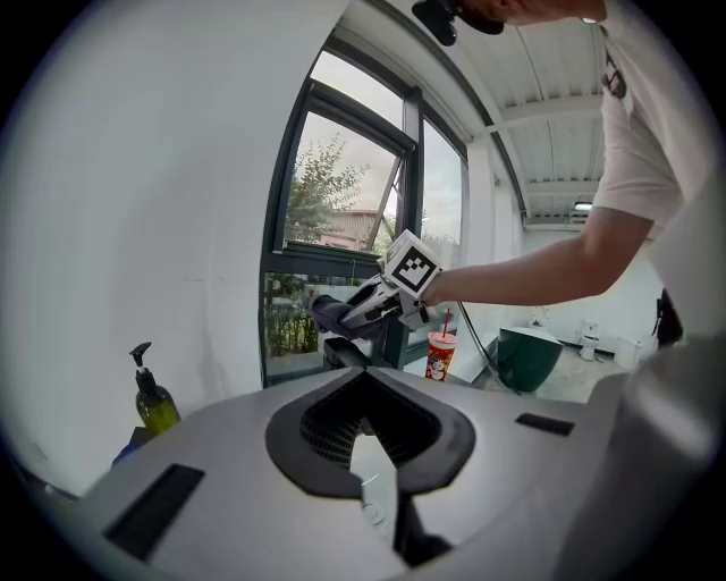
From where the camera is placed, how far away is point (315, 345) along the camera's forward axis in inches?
34.91

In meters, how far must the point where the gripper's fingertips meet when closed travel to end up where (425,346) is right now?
1.43

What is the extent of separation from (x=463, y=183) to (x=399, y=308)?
2.06 metres

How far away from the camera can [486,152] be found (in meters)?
1.16

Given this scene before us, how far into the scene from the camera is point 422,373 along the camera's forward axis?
3.463 ft

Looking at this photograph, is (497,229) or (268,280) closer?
(268,280)

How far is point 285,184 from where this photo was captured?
1.759 ft

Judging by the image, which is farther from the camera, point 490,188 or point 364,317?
point 490,188

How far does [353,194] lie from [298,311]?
64.6 cm

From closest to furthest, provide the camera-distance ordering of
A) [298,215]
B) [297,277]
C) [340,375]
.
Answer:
1. [340,375]
2. [298,215]
3. [297,277]

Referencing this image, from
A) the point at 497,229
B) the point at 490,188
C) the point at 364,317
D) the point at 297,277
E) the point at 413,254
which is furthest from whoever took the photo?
the point at 497,229

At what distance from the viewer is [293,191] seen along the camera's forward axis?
0.63 meters

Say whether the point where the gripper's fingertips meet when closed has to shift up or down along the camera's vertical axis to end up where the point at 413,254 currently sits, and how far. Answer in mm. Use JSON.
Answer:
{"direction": "up", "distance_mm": 100}

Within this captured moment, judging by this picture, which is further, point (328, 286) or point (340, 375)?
point (328, 286)

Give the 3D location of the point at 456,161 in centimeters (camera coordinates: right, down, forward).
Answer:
(101.0, -136.4, 148.0)

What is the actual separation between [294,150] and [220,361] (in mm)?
724

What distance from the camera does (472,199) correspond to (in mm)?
1304

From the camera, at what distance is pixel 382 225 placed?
0.94 meters

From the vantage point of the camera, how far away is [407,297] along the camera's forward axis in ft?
0.85

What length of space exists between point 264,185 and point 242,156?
83 millimetres

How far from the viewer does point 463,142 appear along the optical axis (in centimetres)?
130.6

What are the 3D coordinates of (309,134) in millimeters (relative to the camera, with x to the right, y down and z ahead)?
(-252, -709, 618)

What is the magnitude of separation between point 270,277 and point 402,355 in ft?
2.80

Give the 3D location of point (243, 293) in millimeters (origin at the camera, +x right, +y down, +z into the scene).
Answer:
(-240, 13, 301)

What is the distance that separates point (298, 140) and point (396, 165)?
0.64m

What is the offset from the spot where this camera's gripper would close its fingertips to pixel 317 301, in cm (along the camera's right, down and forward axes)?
(-9.4, -2.7, 19.8)

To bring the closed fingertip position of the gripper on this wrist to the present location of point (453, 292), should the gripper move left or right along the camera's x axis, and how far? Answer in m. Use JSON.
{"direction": "right", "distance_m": 0.141}
